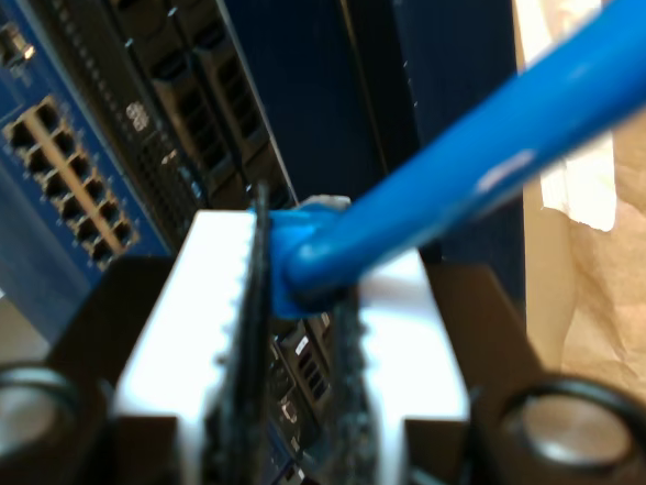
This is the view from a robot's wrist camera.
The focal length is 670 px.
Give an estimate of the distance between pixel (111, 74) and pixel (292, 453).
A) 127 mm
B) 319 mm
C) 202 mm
B)
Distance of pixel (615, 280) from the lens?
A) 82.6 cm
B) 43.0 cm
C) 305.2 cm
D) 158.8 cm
B)
